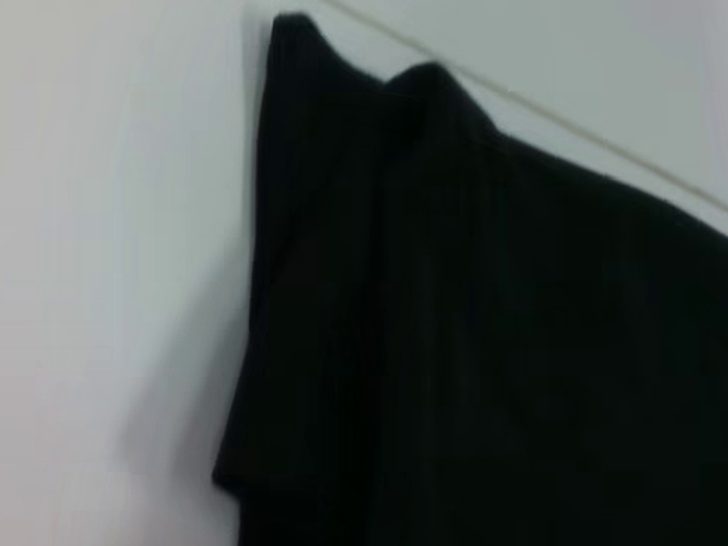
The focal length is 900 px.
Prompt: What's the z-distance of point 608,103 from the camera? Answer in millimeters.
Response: 410 mm

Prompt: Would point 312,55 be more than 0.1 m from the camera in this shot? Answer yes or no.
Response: yes

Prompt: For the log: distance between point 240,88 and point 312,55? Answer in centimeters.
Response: 3.3 cm

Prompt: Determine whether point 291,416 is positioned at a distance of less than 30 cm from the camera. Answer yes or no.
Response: yes

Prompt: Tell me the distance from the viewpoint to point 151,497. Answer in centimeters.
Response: 19.2 cm

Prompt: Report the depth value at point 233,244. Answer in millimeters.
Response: 236 mm

